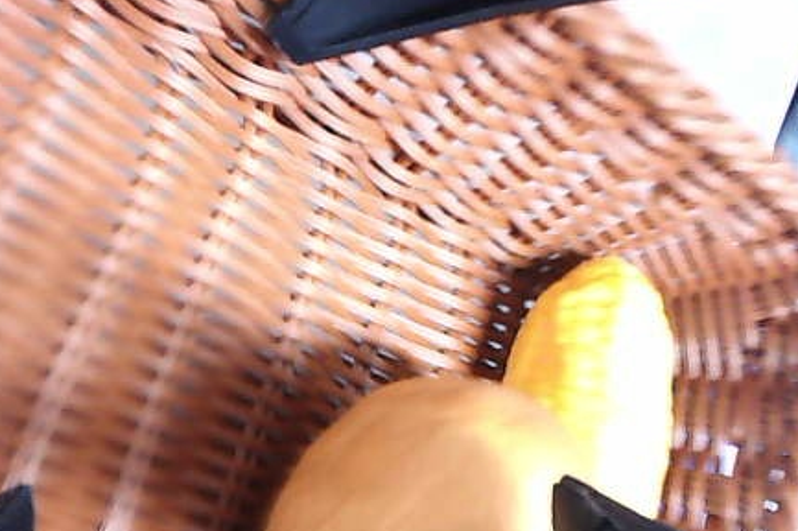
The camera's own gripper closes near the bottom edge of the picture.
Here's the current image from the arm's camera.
approach-axis distance from fingertips to the basket at (37, 227) - 6 cm
Up/down (gripper camera) from the gripper axis to the basket at (37, 227) - up
the basket at (37, 227) side relative to gripper (left/right) - left
